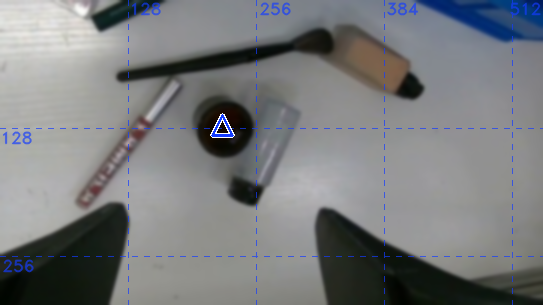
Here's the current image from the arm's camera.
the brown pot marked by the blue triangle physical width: 5 cm
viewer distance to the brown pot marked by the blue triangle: 32 cm
